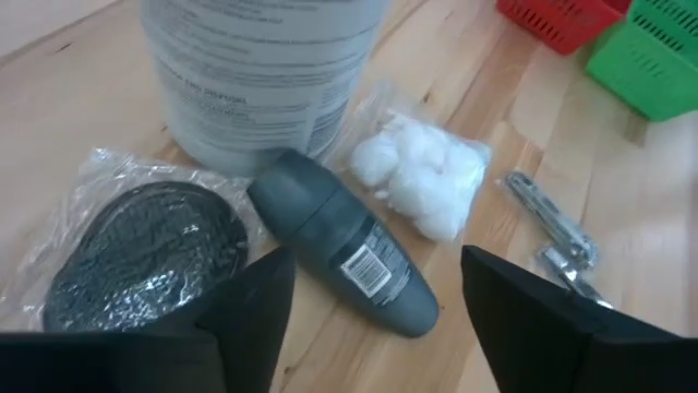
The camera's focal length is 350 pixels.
- Should the green basket at 644,60 be slid right or left to be centred horizontally, assuming the camera doesn't move?
1) left 2) right
- 1
- To move the green basket at 644,60 onto the spot where the dark grey bottle at 319,219 is, which way and how far in camera left/right, up/down and forward/back?
1) right: 27 cm; up: 13 cm; back: 15 cm 2) left: 27 cm; down: 13 cm; back: 15 cm 3) right: 27 cm; down: 13 cm; back: 15 cm 4) left: 27 cm; up: 13 cm; back: 15 cm
- 2
